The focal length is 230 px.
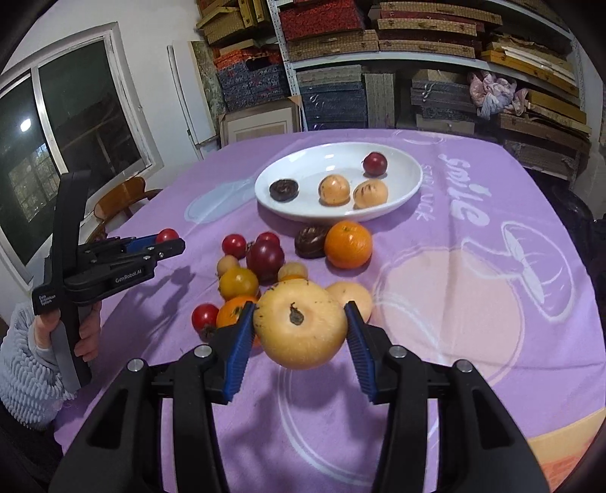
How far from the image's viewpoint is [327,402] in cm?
14.1

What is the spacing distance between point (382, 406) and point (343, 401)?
2.9cm

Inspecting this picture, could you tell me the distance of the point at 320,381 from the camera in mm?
155

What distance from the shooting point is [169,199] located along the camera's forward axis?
0.51 metres

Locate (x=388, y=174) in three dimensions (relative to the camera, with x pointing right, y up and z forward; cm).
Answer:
(14.5, 12.2, 34.6)

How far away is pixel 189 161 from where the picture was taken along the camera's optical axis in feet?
4.58

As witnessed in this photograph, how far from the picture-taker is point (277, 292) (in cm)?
10.5

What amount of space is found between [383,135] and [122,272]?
2.063 feet

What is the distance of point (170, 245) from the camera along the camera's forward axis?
219 millimetres

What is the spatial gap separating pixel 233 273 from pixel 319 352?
0.464 ft

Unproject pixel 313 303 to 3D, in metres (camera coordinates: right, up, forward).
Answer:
(0.006, -0.024, 0.099)

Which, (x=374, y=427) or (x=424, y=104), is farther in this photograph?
(x=424, y=104)

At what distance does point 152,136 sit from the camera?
3.639 feet

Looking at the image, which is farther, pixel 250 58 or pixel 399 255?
pixel 250 58

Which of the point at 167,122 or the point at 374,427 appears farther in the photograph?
the point at 167,122

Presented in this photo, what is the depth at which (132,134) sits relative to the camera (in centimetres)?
103.5

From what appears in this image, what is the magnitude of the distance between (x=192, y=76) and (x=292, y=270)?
1701 millimetres
